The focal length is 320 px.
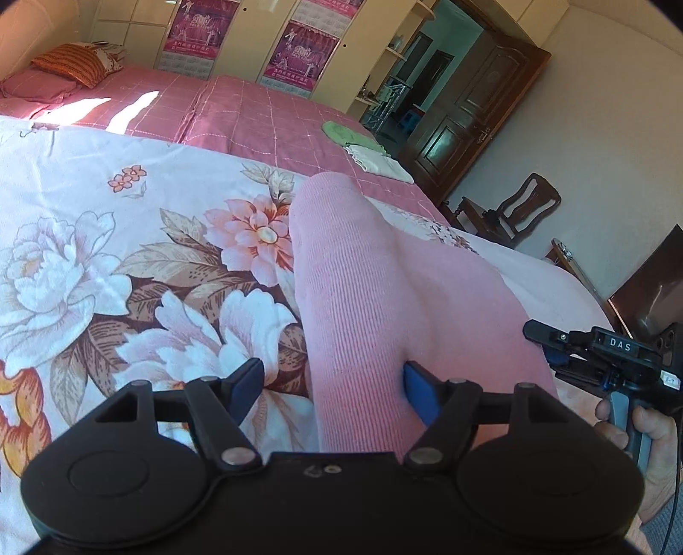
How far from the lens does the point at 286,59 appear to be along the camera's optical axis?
176.5 centimetres

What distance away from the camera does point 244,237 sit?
0.222 metres

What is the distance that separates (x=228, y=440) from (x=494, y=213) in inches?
102.20

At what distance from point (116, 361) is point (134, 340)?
0.015 m

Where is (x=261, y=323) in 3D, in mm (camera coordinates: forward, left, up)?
(182, 42, -19)

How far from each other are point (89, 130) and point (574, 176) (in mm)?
2666

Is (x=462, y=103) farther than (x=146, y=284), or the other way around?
(x=462, y=103)

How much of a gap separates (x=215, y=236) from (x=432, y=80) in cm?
597.9

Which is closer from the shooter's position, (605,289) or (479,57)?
(605,289)

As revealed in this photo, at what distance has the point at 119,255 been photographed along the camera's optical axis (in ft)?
0.516

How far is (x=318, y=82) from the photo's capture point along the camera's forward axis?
1963 millimetres

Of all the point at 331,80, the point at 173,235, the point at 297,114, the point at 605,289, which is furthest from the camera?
the point at 331,80

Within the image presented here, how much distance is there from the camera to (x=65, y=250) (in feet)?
0.452

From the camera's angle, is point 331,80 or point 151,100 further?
point 331,80

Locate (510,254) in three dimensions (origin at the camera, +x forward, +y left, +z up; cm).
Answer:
(51.1, -31.9, 6.6)

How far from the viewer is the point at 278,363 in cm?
17.0

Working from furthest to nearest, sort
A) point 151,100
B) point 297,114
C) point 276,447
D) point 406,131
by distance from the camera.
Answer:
point 406,131 → point 297,114 → point 151,100 → point 276,447

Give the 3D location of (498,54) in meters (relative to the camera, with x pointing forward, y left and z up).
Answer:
(2.148, -1.599, 2.292)

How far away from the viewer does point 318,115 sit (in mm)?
1443

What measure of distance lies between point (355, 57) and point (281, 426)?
8.092ft

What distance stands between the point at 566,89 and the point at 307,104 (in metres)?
2.191

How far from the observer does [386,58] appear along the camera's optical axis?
204.8 centimetres

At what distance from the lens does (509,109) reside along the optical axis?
2.158m
